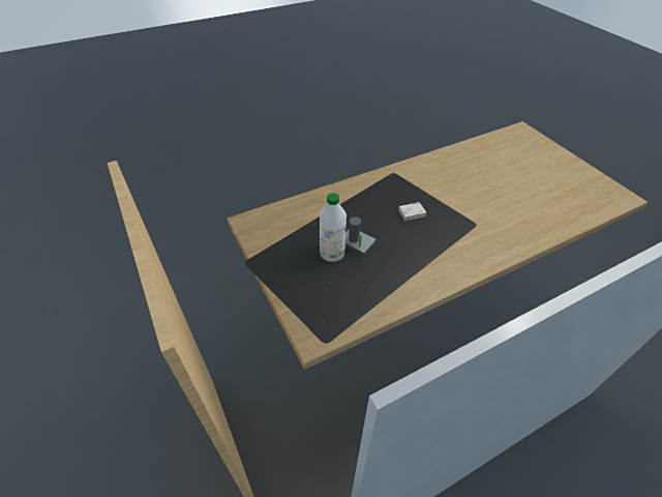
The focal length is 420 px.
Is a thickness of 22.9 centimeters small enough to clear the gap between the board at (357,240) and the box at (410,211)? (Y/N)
N.

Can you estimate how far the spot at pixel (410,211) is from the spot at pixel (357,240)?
20.3 centimeters.

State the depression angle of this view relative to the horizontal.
47°.

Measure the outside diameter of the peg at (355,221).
3.1 centimeters.

